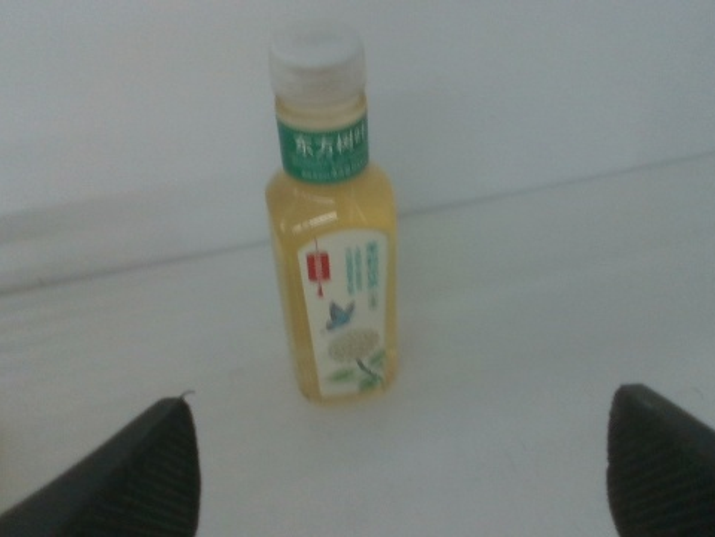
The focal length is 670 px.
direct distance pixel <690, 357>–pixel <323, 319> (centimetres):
23.3
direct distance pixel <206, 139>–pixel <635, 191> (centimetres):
34.2
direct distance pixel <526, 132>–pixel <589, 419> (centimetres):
23.4
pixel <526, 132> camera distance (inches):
20.2
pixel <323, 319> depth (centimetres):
34.5
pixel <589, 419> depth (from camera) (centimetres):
37.8
